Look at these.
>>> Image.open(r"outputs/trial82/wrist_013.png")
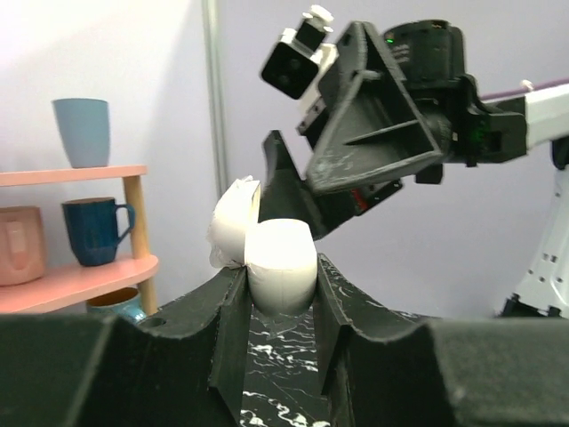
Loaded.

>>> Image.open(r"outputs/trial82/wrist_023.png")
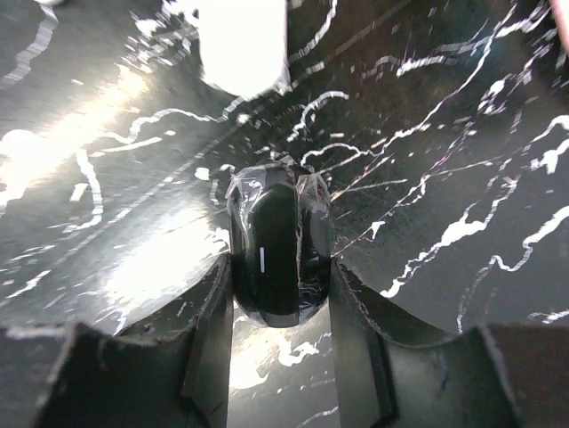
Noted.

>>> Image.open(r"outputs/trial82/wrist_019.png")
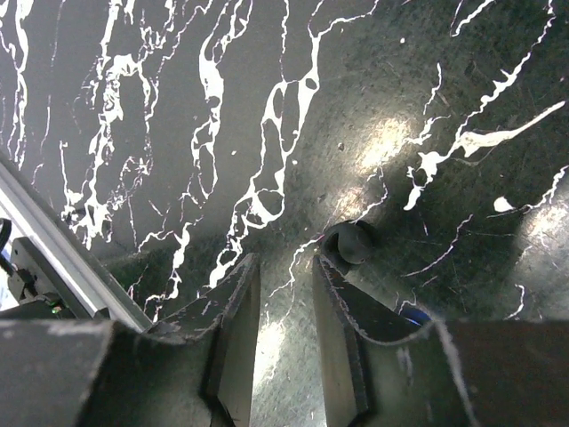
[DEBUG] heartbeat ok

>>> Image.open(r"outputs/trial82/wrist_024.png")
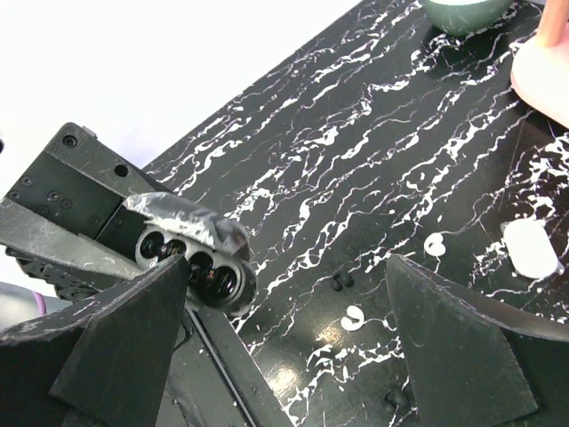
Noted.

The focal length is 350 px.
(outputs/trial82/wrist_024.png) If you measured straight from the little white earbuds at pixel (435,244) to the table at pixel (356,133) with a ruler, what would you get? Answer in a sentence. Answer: The Euclidean distance from the little white earbuds at pixel (435,244) to the table at pixel (356,133) measures 0.222 m.
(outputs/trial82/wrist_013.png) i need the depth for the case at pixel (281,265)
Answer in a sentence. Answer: Along the camera's viewing axis, the case at pixel (281,265) is 0.112 m out.
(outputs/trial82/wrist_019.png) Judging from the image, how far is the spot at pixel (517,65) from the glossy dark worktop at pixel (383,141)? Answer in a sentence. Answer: distance from the spot at pixel (517,65) to the glossy dark worktop at pixel (383,141) is roughly 0.053 m
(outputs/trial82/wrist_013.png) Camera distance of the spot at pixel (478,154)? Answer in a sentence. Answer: Relative to the camera, the spot at pixel (478,154) sits at a depth of 0.308 m.
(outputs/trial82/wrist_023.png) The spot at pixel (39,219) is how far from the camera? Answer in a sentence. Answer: The photo places the spot at pixel (39,219) at a depth of 0.181 m.
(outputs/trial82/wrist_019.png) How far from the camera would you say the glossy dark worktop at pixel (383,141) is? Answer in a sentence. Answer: The camera's distance to the glossy dark worktop at pixel (383,141) comes out to 0.151 m.
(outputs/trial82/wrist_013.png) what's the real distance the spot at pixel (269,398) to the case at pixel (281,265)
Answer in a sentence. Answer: The direct distance between the spot at pixel (269,398) and the case at pixel (281,265) works out to 0.491 m.
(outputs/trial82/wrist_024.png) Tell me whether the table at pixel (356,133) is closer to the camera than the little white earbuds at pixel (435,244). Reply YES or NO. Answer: NO
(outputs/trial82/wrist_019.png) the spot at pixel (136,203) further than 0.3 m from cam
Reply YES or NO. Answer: NO
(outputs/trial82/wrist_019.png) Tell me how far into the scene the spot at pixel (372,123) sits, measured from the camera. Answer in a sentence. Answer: The spot at pixel (372,123) appears at a camera distance of 0.152 m.
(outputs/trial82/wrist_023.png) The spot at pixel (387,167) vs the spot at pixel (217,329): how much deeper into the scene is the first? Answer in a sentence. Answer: The distance from the camera to the spot at pixel (387,167) exceeds that to the spot at pixel (217,329) by 0.115 m.
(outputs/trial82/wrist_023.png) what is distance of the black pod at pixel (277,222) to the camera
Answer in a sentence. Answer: Seen from the camera, the black pod at pixel (277,222) lies at a depth of 0.124 m.
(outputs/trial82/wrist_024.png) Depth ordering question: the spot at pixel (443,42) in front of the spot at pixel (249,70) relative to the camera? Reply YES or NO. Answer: YES
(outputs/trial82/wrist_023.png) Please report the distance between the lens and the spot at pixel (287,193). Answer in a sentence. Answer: Along the camera's viewing axis, the spot at pixel (287,193) is 0.123 m out.
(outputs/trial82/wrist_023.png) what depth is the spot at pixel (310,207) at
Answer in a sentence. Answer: The spot at pixel (310,207) appears at a camera distance of 0.126 m.
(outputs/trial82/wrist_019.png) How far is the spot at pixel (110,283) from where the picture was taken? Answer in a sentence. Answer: The spot at pixel (110,283) is at a depth of 0.278 m.
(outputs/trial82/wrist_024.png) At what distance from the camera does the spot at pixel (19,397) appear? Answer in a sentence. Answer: The estimated depth of the spot at pixel (19,397) from the camera is 0.060 m.
